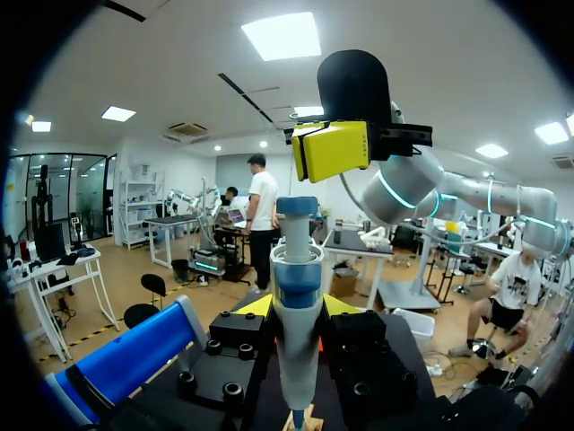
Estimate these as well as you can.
Who is nearer to the camera, pixel (173, 115) or pixel (430, 254)? Answer: pixel (173, 115)
Who is nearer to the camera, pixel (232, 248) or pixel (166, 159)? Answer: pixel (232, 248)
Who is nearer to the camera, pixel (186, 143) or pixel (239, 121)? Answer: pixel (239, 121)
how far apart pixel (186, 143) and pixel (239, 121)
No need to be exact. Answer: 6 ft
Give me the depth of pixel (192, 141). No need to be exact. Answer: 13 ft
